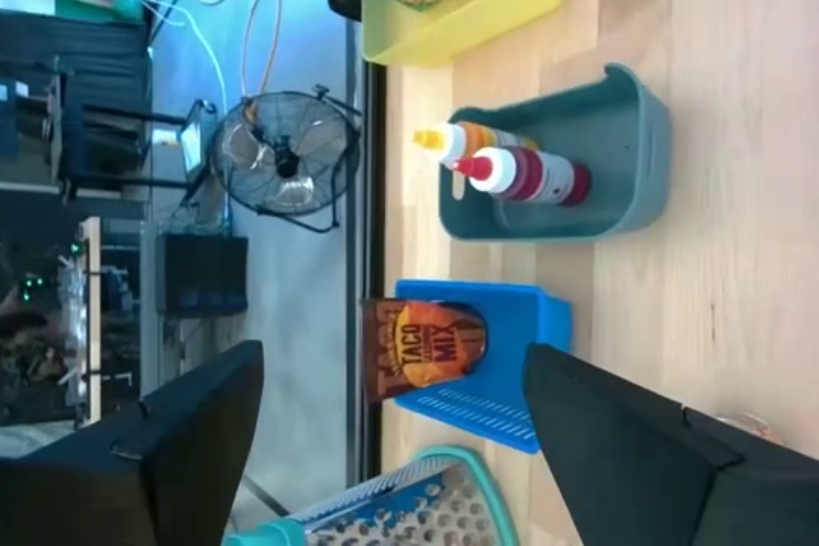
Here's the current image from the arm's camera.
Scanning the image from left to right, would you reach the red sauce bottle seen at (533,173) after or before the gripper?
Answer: After.
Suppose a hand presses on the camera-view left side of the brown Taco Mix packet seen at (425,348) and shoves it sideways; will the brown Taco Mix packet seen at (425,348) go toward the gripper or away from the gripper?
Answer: Away from the gripper.
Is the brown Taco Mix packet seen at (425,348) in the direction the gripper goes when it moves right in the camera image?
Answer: Yes.
